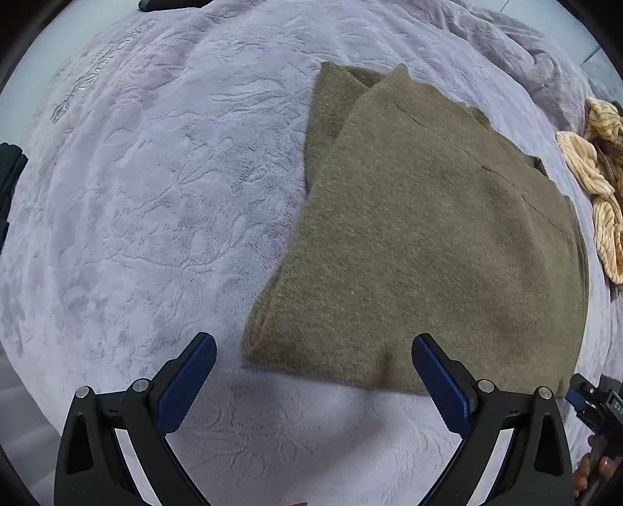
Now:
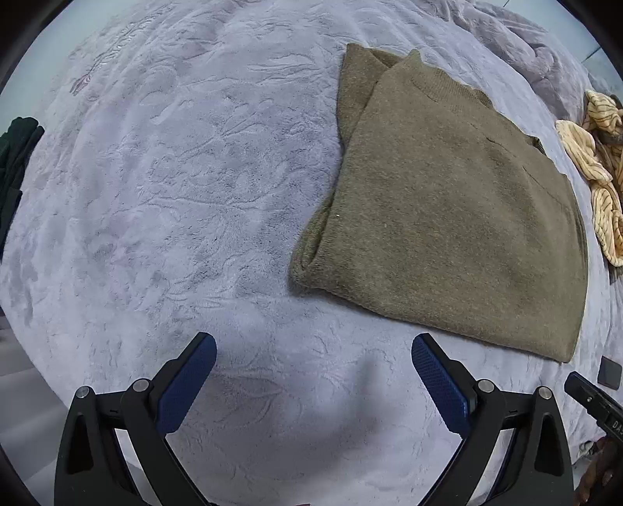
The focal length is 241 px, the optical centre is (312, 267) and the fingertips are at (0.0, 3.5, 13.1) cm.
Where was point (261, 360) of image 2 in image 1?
[222, 424]
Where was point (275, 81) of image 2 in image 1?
[238, 114]
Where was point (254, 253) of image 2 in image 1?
[209, 322]
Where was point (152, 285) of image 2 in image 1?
[120, 344]
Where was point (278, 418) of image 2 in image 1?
[243, 471]
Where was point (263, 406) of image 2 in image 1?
[228, 461]
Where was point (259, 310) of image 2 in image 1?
[217, 380]
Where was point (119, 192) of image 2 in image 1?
[88, 242]
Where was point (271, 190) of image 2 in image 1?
[227, 250]
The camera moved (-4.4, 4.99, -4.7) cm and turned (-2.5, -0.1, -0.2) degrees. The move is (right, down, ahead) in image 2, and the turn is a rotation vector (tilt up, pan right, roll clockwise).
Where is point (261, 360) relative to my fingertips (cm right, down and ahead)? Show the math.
Match in image 1: (222, 424)
Lens distortion: too large to triangulate
Estimated depth ≈ 17.2 cm
Right of the camera ≈ -4.0 cm
Down from the camera ≈ 7.2 cm
From the fingertips = (right, down, depth) - fingertips = (-4.0, 7.2, 17.2) - (0.0, 3.5, 13.1) = (-4.0, 3.7, 4.1) cm
If I closed now, would that point be between the fingertips? no
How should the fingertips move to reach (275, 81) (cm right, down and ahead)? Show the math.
Match in image 1: (238, 114)
Lens distortion: too large to triangulate
Estimated depth ≈ 21.1 cm
Right of the camera ≈ -4.2 cm
Down from the camera ≈ -21.0 cm
From the fingertips = (right, down, depth) - fingertips = (-4.2, -21.0, 21.1) - (0.0, 3.5, 13.1) = (-4.2, -24.5, 8.0) cm
If I closed now, would that point be between the fingertips? no
